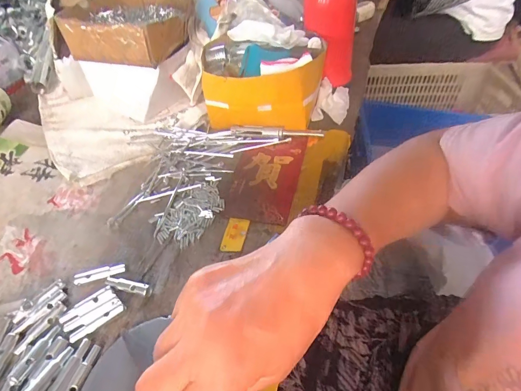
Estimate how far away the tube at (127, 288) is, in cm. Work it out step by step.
Edge pixels: (105, 280), (150, 291)
Physical span ~ 4.6 cm
Span in pixels = sqrt((150 - 105)**2 + (291 - 280)**2) = 46 px
Focal length ~ 330 px
Depth = focal length * physical span / span in pixels = 330 * 4.6 / 46 = 33.0 cm
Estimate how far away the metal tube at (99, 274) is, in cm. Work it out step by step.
Edge pixels: (73, 281), (125, 266)
Physical span ~ 5.7 cm
Span in pixels = sqrt((125 - 73)**2 + (281 - 266)**2) = 54 px
Depth = focal length * physical span / span in pixels = 330 * 5.7 / 54 = 34.8 cm
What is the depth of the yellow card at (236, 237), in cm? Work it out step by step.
Edge pixels: (240, 218), (229, 252)
Physical span ~ 3.9 cm
Span in pixels = sqrt((240 - 229)**2 + (252 - 218)**2) = 36 px
Depth = focal length * physical span / span in pixels = 330 * 3.9 / 36 = 35.8 cm
